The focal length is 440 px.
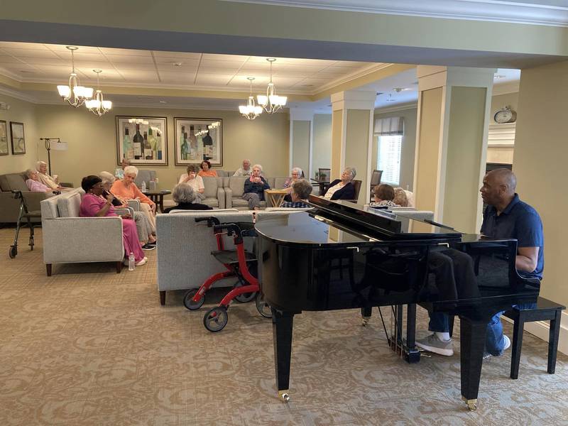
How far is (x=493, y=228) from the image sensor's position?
2.96 metres

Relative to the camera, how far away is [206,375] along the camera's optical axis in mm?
2879

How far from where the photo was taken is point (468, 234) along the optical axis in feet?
8.52

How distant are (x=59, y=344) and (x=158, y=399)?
115 centimetres

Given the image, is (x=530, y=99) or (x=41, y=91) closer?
(x=530, y=99)

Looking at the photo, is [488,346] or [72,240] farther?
[72,240]

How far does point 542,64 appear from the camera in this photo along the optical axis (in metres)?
3.53

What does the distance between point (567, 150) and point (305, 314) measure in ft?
8.00

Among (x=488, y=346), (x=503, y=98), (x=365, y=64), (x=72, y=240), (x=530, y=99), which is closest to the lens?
(x=488, y=346)

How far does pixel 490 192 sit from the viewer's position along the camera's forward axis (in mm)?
2840

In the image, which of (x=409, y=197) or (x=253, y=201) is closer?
(x=409, y=197)

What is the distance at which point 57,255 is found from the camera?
190 inches

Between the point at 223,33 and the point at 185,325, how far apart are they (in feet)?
7.43

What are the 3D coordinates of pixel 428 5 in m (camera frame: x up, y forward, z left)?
(1.45, 3.08, -1.01)

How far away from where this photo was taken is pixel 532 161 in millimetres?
3611

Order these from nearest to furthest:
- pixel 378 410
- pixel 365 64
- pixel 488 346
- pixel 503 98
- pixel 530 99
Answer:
pixel 378 410 < pixel 488 346 < pixel 530 99 < pixel 365 64 < pixel 503 98

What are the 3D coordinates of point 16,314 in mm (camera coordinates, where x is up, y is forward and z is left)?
(-876, 3836, 2315)

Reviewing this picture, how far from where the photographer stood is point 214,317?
3.53m

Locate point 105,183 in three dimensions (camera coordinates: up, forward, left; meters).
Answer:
(0.38, 5.67, 2.29)

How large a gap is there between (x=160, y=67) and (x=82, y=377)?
515 cm

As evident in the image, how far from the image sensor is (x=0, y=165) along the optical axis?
7961 millimetres

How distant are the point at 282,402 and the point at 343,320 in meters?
1.34

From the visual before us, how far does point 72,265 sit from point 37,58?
311cm
